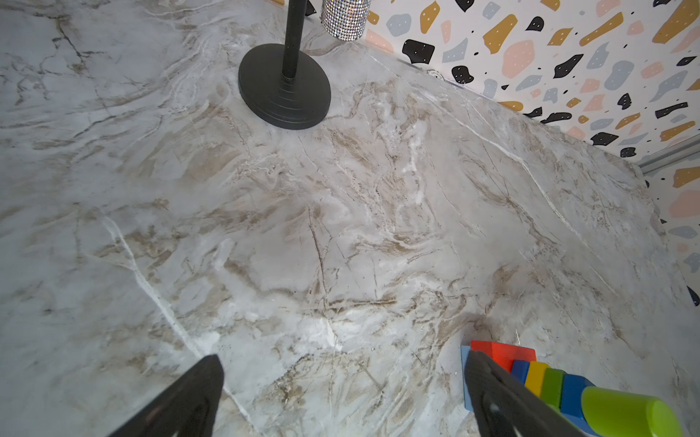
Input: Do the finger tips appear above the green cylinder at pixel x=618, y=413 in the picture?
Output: Yes
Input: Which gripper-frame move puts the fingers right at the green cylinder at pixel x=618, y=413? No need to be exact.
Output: Right 7 inches, down 4 inches and forward 1 inch
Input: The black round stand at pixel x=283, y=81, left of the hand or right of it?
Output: Left
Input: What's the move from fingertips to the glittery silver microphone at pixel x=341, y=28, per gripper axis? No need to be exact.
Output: Left 0 inches, up 5 inches and forward 8 inches
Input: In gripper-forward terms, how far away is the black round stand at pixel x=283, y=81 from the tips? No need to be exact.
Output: 11 inches
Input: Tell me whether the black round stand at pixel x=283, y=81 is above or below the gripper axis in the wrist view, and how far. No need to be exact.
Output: Up 4 inches
